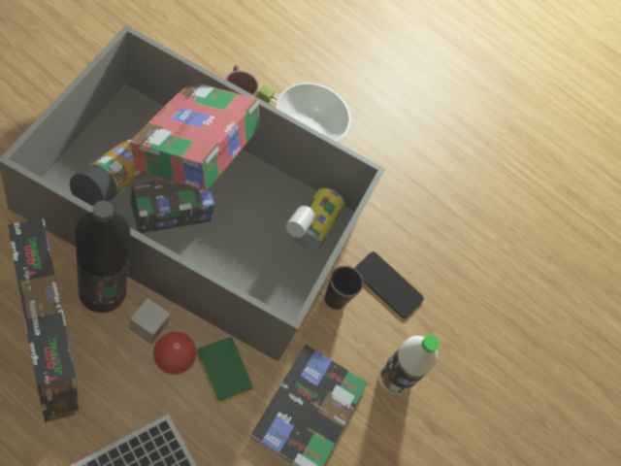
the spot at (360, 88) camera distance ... 1.9 m
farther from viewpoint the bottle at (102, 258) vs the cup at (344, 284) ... The cup
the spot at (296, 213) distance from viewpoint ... 1.5 m
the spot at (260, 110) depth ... 1.6 m
